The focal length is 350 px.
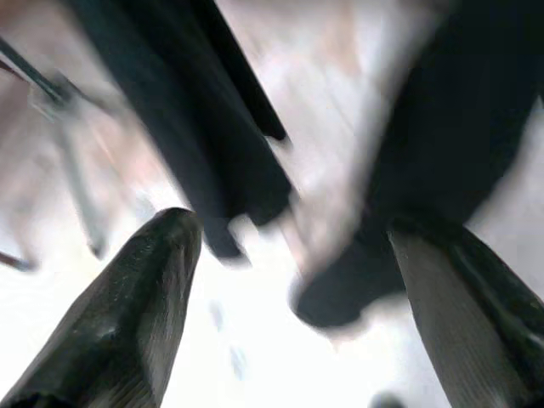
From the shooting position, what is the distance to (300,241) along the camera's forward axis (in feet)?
2.395

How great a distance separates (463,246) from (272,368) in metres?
0.638

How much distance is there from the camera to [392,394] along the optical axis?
0.587 metres

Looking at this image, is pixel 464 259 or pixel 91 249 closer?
pixel 464 259

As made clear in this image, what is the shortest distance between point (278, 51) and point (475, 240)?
96.1cm

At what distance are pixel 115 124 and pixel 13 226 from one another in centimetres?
35.4

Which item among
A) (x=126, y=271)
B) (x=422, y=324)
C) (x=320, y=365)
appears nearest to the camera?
(x=126, y=271)

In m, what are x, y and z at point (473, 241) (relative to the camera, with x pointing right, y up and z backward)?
(0.042, -0.009, -0.074)

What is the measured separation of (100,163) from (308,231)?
55.9cm

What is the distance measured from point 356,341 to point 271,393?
180 millimetres

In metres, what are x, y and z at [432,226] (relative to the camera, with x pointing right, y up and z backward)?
(0.037, -0.006, -0.082)

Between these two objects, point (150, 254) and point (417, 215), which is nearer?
point (150, 254)

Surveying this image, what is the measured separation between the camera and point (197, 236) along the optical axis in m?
0.097

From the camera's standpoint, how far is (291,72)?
902 mm

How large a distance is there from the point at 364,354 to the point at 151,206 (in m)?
0.552

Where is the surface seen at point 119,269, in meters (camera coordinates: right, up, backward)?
(-0.030, -0.013, -0.064)

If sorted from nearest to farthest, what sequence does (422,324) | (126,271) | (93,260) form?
(126,271) < (422,324) < (93,260)

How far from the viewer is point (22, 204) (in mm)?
861

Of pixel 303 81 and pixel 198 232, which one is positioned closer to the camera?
pixel 198 232

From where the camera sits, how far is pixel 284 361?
63.5 cm

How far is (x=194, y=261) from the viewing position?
94mm

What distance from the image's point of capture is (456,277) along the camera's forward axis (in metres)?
0.068

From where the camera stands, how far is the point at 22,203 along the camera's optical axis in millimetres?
862
